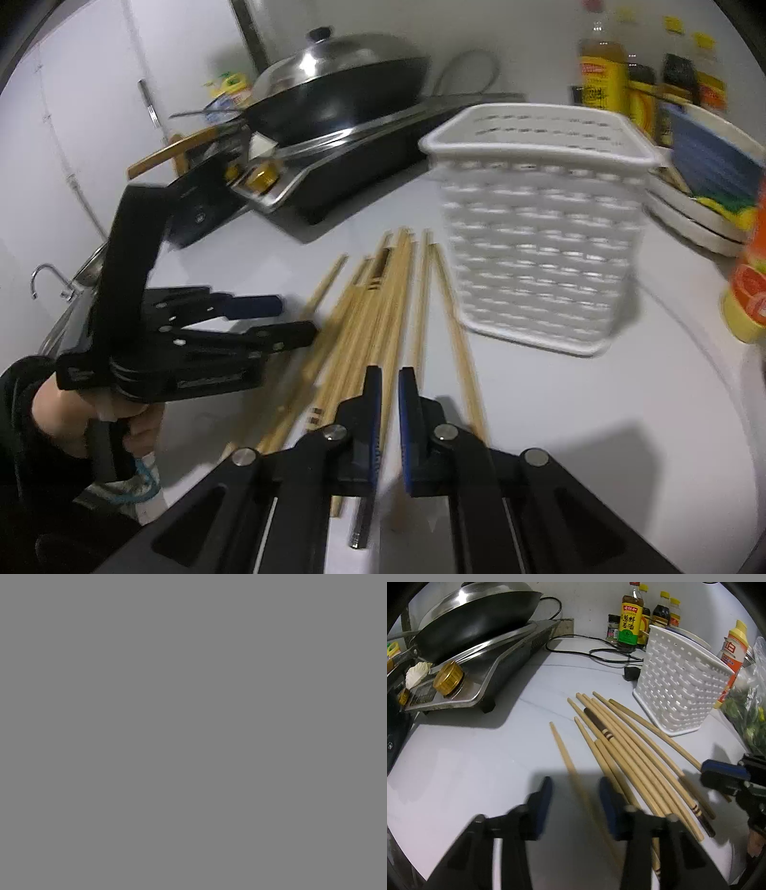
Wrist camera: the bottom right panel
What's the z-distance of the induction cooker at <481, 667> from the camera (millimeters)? I'd say 124 mm.
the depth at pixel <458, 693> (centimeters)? 11 cm, roughly.
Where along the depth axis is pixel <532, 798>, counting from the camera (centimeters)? 9 cm from the camera.
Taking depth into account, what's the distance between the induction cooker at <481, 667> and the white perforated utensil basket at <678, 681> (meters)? Looks like 0.22 m.
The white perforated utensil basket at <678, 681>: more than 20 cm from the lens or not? no
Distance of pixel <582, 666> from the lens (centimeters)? Maybe 27 cm.
